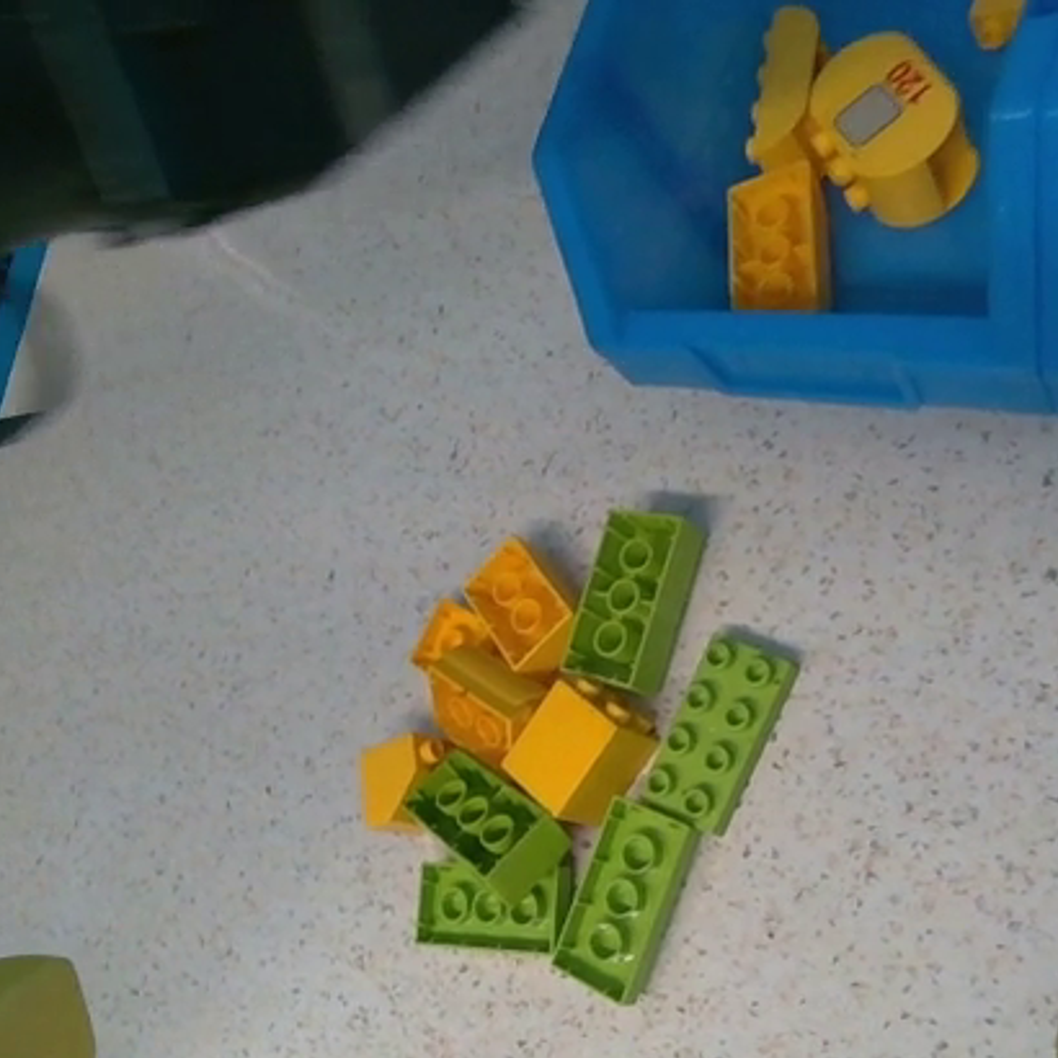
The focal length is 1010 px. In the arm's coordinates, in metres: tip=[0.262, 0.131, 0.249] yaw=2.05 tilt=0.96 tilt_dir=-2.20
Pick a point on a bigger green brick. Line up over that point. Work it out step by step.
Bigger green brick: pixel (463, 801)
Where the gripper would land: (1031, 1003)
Error right in the picture ≈ -0.181 m
Error up in the picture ≈ 0.073 m
Picture right, in the arm's axes = (cos(yaw), sin(yaw)) = (cos(2.05), sin(2.05)) = (-0.461, 0.887)
Picture up, in the arm's axes = (-sin(yaw), cos(yaw)) = (-0.887, -0.461)
Move = error right × picture right + error up × picture up = -0.181 × (-0.461, 0.887) + 0.073 × (-0.887, -0.461) = (0.019, -0.194) m
Goal = tip + move = (0.262, 0.131) + (0.019, -0.194) = (0.281, -0.063) m
Length of the move = √(0.019² + (-0.194)²) = 0.195 m
Lined up already (within 0.02 m)? 0.195 ≥ 0.02, so no
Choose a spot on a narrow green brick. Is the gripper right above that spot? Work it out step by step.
Narrow green brick: pixel (612, 935)
Where the gripper would land: (1031, 1003)
Error right in the picture ≈ -0.129 m
Error up in the picture ≈ 0.023 m
Picture right, in the arm's axes = (cos(yaw), sin(yaw)) = (cos(2.05), sin(2.05)) = (-0.461, 0.887)
Picture up, in the arm's axes = (-sin(yaw), cos(yaw)) = (-0.887, -0.461)
Move = error right × picture right + error up × picture up = -0.129 × (-0.461, 0.887) + 0.023 × (-0.887, -0.461) = (0.039, -0.125) m
Goal = tip + move = (0.262, 0.131) + (0.039, -0.125) = (0.301, 0.006) m
Length of the move = √(0.039² + (-0.125)²) = 0.131 m
Lined up (within 0.02 m)? 0.131 ≥ 0.02, so no
